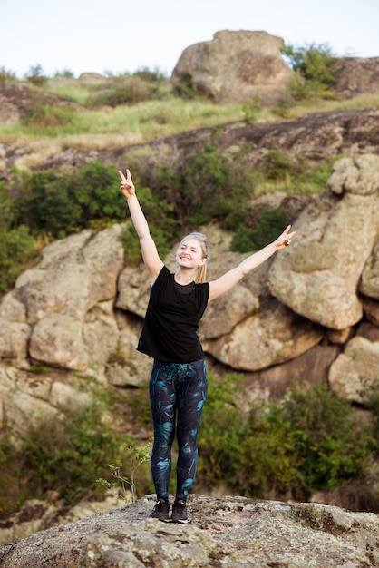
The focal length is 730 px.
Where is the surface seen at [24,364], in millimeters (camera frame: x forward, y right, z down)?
(17125, -3877, 1890)

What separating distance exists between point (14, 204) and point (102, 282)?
4115 mm

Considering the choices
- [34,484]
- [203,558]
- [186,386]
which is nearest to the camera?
[203,558]

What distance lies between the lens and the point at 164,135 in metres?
26.0

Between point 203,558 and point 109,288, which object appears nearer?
point 203,558

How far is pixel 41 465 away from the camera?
1489 cm

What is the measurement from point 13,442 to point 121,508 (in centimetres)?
1014

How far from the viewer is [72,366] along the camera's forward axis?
56.2 feet

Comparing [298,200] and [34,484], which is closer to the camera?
[34,484]

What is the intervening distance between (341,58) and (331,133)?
14048 mm

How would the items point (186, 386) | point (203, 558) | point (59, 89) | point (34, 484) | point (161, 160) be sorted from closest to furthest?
point (203, 558) < point (186, 386) < point (34, 484) < point (161, 160) < point (59, 89)

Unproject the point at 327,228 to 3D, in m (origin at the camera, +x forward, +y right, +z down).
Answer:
(16.86, 3.21, -1.29)

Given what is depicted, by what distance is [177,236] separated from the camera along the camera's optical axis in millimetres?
19844

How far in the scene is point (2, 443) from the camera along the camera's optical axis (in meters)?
15.2

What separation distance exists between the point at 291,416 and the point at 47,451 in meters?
5.19

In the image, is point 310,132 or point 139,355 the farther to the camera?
point 310,132

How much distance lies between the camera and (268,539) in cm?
493

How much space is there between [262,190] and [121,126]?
9.75 metres

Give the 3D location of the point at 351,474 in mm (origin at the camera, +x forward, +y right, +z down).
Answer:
(14547, 3239, 3801)

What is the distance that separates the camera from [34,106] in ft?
97.7

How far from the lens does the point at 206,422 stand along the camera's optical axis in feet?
51.2

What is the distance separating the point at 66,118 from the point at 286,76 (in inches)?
396

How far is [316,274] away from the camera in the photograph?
1650 cm
